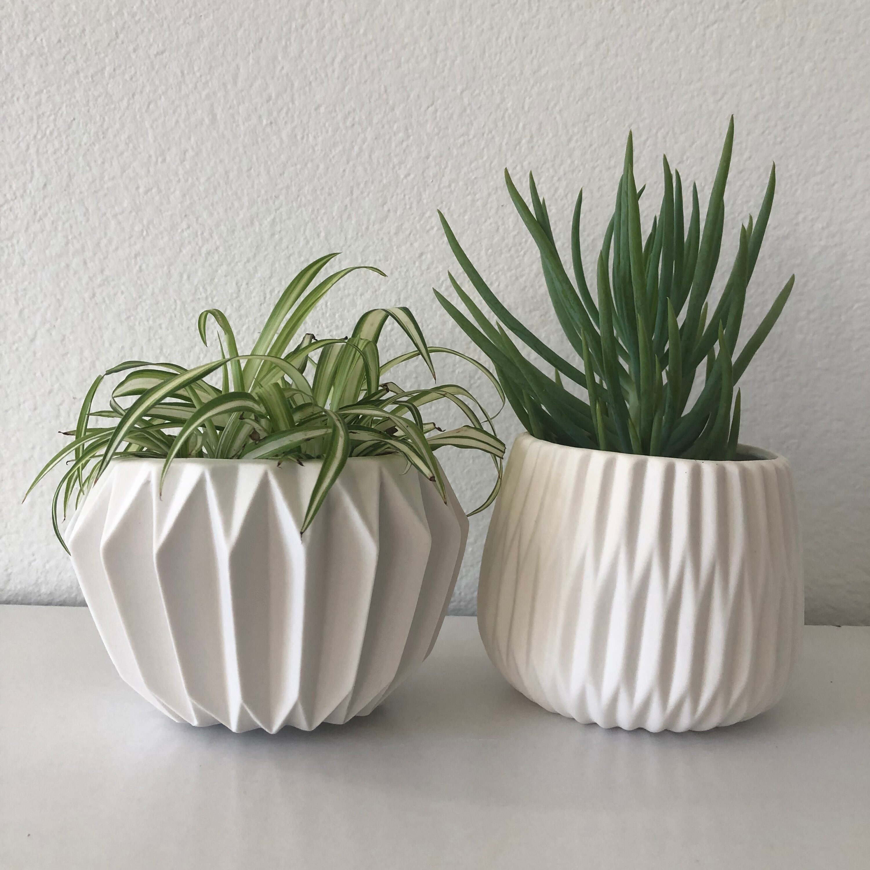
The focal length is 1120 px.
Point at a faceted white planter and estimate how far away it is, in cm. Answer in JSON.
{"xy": [264, 585], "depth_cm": 44.1}
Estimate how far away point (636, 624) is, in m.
0.470
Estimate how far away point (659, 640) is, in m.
0.467
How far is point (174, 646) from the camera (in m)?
0.448
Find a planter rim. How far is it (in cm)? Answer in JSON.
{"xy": [244, 461], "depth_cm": 44.3}
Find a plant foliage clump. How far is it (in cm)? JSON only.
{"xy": [276, 404], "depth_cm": 46.4}
